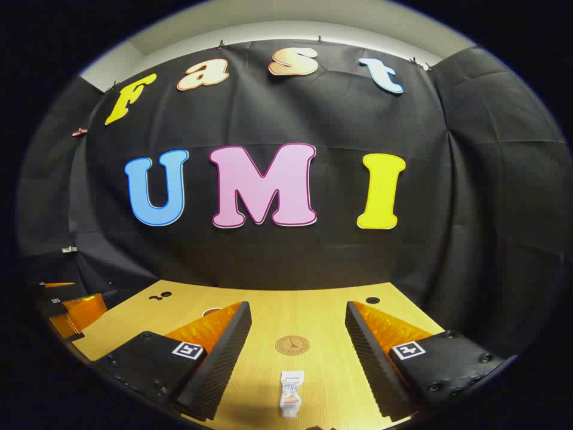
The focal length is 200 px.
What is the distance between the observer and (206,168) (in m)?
0.619

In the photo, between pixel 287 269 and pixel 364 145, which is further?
pixel 287 269

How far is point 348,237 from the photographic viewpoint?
2.210 feet

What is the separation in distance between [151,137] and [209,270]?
2.164 feet

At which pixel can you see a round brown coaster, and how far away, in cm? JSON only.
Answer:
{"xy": [292, 344], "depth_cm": 40.1}

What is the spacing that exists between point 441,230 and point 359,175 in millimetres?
481

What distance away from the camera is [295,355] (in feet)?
1.170

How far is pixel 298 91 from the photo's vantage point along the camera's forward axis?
580 mm

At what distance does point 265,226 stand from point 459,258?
766 millimetres

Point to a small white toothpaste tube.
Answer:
(290, 393)

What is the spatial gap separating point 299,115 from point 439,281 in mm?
926

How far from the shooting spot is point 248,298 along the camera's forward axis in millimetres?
672

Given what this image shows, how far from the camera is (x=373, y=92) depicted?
571 mm

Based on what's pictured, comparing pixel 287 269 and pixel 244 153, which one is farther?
pixel 287 269

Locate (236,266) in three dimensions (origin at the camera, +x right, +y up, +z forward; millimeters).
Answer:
(-197, -227, 708)

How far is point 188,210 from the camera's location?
2.106 feet

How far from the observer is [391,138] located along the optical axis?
0.600 m

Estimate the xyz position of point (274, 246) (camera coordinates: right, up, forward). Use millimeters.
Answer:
(-45, -130, 683)
